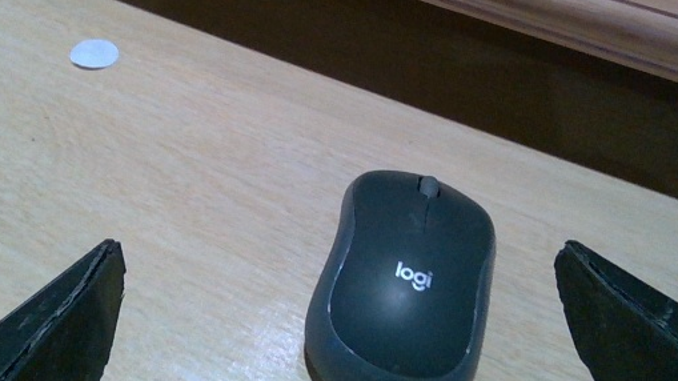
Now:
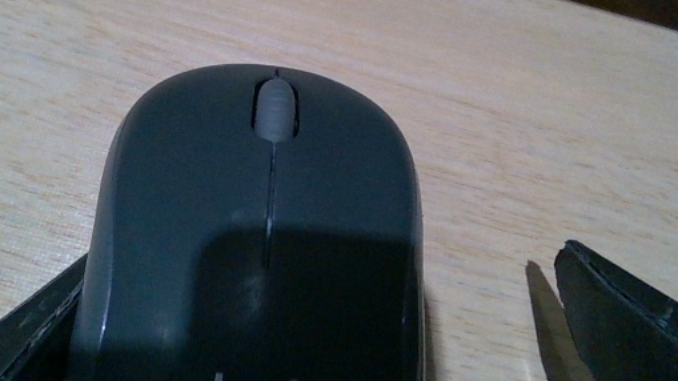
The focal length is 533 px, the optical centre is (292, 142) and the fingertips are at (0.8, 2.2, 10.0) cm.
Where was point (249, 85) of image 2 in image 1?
[415, 178]
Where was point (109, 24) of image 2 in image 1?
[333, 150]
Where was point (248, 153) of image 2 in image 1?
[416, 197]
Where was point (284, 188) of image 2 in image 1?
[432, 211]
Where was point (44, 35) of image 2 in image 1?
[301, 151]
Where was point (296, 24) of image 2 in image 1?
[431, 164]
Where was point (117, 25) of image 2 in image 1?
[337, 152]
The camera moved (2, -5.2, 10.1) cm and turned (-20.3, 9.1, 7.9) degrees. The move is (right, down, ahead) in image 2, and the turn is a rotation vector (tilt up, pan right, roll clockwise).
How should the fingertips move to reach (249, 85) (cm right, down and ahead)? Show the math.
In image 1: (415, 178)
Lens distortion: small
Corrected for the turn = (415, 178) rotated by (20.3, -9.1, -7.9) degrees = (322, -26)
Parallax in y = -26 − 85 = -111 px
Pixels from centre = -26 − 142 = -168 px
Depth = (focal length × move down − pixels from centre × move ahead) / parallax = (533 × (-5.2) − (-168) × 10.1) / (-111) = (-2771.6 − (-1696.8)) / (-111) = -1074.8 / (-111) = 9.7 cm
Right of the camera = (x − centre x) × depth / focal length = (249 − 292) × 9.7 / 533 = -0.8 cm
Down from the camera = (y − centre y) × depth / focal length = (85 − 142) × 9.7 / 533 = -1.0 cm
Offset = (right, down, depth) − fingertips = (-0.8, -1.0, 9.7) − (0.8, 2.2, 10.0) = (-1.6, -3.2, -0.3) cm
Between the fingers? no
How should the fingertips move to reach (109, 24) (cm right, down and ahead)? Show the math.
In image 1: (333, 150)
Lens distortion: small
Corrected for the turn = (333, 150) rotated by (20.3, -9.1, -7.9) degrees = (234, -46)
Parallax in x = 234 − 109 = 125 px
Pixels from centre = 234 − 292 = -58 px
Depth = (focal length × move right − pixels from centre × move ahead) / parallax = (533 × 2 − (-58) × 10.1) / 125 = (1066 − (-585.8)) / 125 = 1651.8 / 125 = 13.2 cm
Right of the camera = (x − centre x) × depth / focal length = (109 − 292) × 13.2 / 533 = -4.5 cm
Down from the camera = (y − centre y) × depth / focal length = (24 − 142) × 13.2 / 533 = -2.9 cm
Offset = (right, down, depth) − fingertips = (-4.5, -2.9, 13.2) − (0.8, 2.2, 10.0) = (-5.3, -5.1, 3.2) cm
Between the fingers? no
